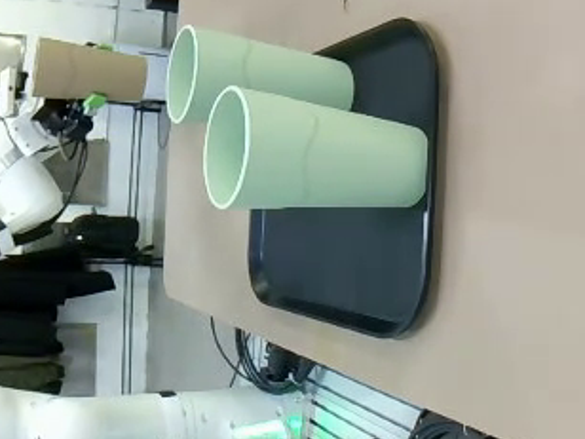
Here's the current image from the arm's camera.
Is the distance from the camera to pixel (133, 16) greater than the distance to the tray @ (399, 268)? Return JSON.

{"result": true}

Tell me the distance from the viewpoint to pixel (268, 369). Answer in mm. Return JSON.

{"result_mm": 1016}

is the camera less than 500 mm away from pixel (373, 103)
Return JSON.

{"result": false}

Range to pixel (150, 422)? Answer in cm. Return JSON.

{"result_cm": 95.3}

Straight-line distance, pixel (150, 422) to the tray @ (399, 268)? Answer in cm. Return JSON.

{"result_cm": 55.3}

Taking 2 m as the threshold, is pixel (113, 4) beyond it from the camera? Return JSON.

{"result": true}

